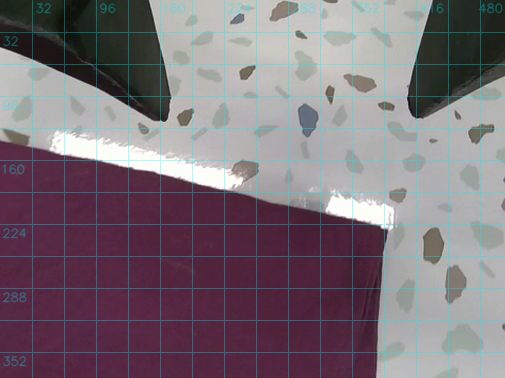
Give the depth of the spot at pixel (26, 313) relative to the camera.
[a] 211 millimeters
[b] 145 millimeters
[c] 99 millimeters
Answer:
a
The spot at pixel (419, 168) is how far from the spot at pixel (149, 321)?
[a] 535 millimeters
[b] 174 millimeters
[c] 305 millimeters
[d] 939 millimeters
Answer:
b
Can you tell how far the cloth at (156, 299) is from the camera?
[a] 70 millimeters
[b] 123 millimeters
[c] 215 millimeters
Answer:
c
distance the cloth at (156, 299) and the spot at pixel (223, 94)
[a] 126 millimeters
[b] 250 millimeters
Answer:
a
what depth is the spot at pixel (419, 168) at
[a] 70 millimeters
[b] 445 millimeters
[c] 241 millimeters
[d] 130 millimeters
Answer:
c
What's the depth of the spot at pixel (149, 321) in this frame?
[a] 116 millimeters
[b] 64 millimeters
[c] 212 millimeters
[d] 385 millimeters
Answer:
c
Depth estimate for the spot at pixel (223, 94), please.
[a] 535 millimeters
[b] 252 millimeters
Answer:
b
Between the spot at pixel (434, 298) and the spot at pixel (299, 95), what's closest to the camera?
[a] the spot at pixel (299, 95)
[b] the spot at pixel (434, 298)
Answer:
b
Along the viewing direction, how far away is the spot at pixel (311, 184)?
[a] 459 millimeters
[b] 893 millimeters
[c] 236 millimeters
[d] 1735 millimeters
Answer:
c
